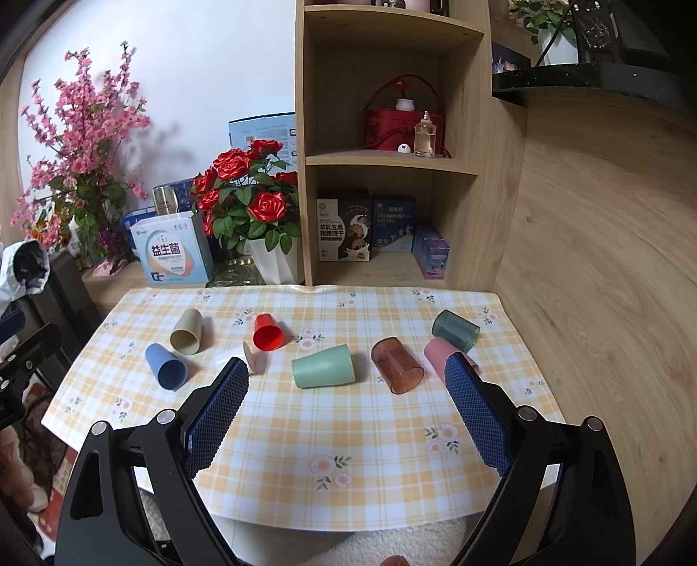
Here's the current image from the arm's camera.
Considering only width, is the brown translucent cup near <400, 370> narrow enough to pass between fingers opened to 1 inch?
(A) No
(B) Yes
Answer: (A) No
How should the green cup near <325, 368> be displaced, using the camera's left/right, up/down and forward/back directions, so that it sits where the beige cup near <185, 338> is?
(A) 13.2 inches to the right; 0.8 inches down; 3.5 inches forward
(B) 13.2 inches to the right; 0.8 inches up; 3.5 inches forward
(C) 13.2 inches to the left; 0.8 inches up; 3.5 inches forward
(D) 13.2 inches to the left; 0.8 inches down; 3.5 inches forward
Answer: (C) 13.2 inches to the left; 0.8 inches up; 3.5 inches forward
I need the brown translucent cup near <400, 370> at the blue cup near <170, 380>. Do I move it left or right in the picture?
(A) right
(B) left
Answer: (B) left
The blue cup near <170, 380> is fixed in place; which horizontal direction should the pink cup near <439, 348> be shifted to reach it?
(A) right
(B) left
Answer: (B) left
